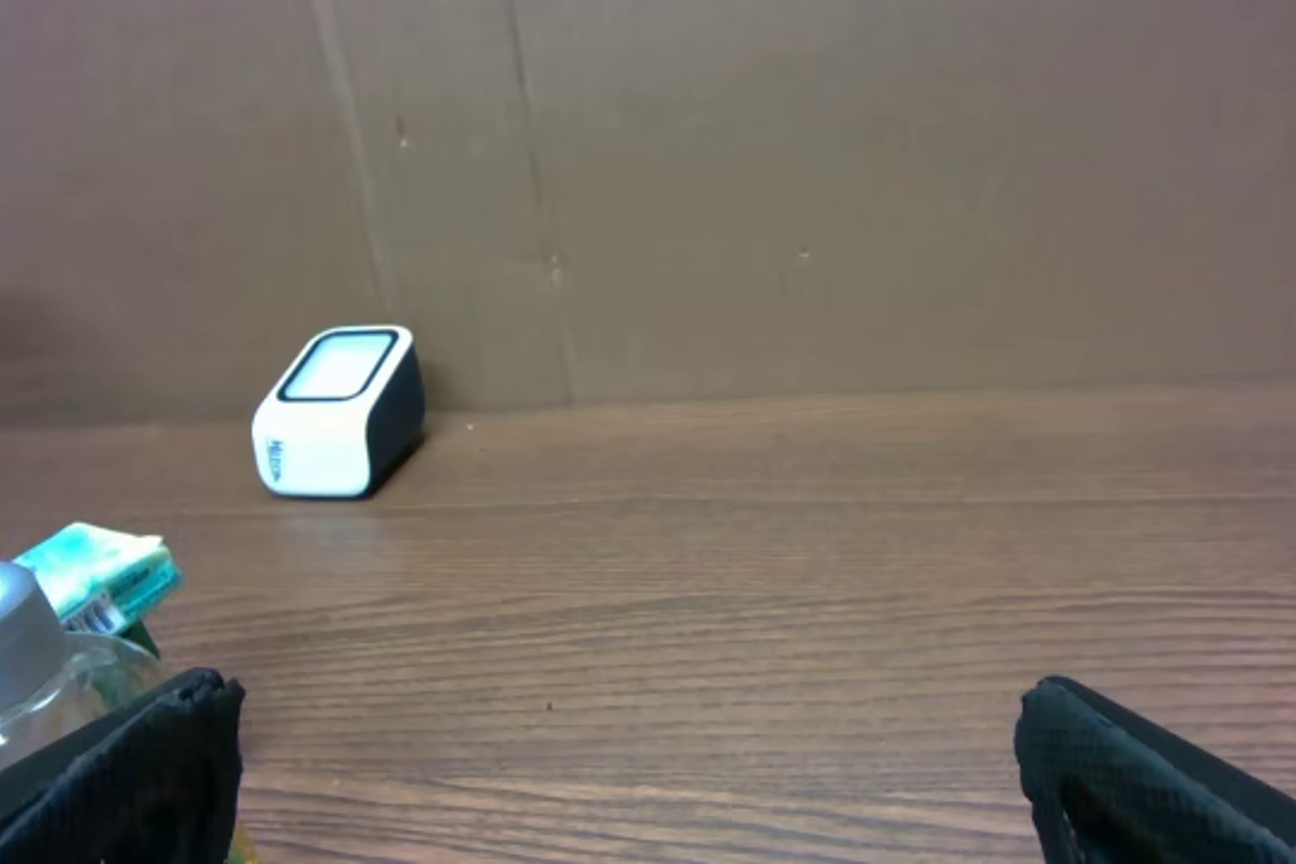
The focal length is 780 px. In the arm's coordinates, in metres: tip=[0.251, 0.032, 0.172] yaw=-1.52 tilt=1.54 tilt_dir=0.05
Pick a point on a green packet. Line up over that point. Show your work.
Green packet: pixel (109, 574)
Going straight down, the gripper lands: below the image
Error right in the image ≈ -0.206 m
Error up in the image ≈ 0.158 m
Image right, in the arm's axes = (cos(yaw), sin(yaw)) = (cos(-1.52), sin(-1.52)) = (0.051, -0.999)
Image up, in the arm's axes = (-sin(yaw), cos(yaw)) = (0.999, 0.051)
Move = error right · image right + error up · image up = -0.206 · (0.051, -0.999) + 0.158 · (0.999, 0.051) = (0.147, 0.214) m
Goal = tip + move = (0.251, 0.032) + (0.147, 0.214) = (0.398, 0.246) m
Distance to move = √(0.147² + 0.214²) = 0.260 m
Lined up to begin with (within 0.02 m)? 0.260 ≥ 0.02, so no
